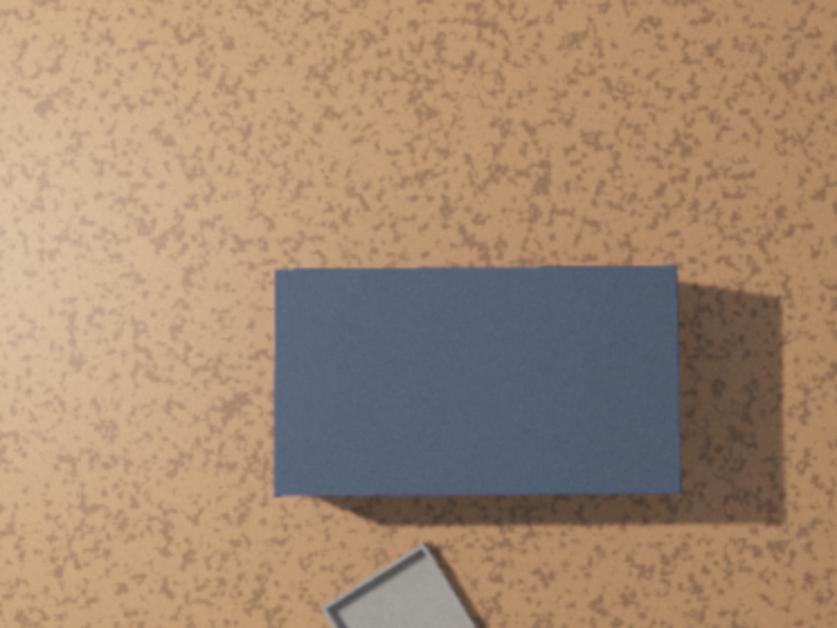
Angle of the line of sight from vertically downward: 7°
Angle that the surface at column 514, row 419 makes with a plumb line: 90°
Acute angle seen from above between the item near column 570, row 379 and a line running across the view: 0°
